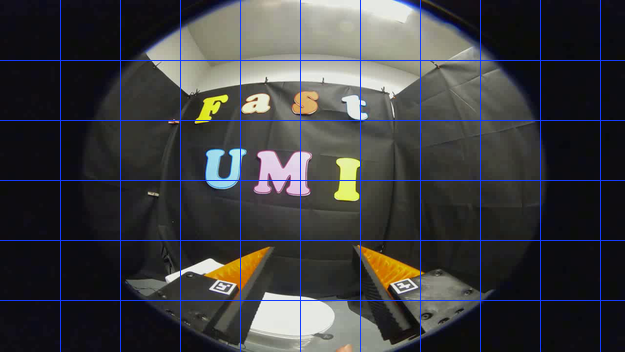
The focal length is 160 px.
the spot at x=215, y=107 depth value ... 1.041 m
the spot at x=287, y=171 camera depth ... 1.010 m
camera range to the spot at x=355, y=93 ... 1.129 m
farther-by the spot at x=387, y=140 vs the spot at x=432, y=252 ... 0.491 m
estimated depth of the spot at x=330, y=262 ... 0.942 m
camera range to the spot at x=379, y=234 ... 0.977 m
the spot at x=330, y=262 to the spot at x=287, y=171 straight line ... 0.778 m
